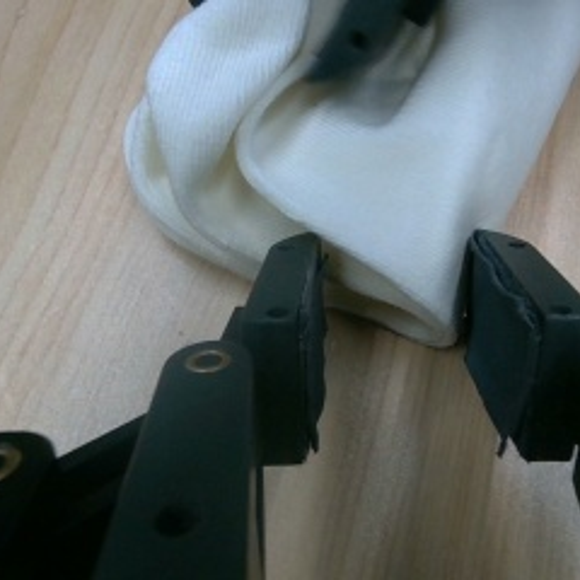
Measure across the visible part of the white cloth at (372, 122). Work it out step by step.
True size ≈ 6.8 cm
Edge pixels: (163, 43), (523, 179)
Apparent size = √((523 - 163)² + (179 - 43)²) = 385 px
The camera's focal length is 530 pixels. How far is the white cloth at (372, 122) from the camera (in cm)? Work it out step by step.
Distance = focal length × true size / apparent size = 530 × 6.8 / 385 = 9.4 cm
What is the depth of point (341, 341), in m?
0.11
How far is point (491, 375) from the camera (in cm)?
8.1
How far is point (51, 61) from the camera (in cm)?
14.1
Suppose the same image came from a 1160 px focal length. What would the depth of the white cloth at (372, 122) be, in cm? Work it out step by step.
Distance = focal length × true size / apparent size = 1160 × 6.8 / 385 = 20.5 cm
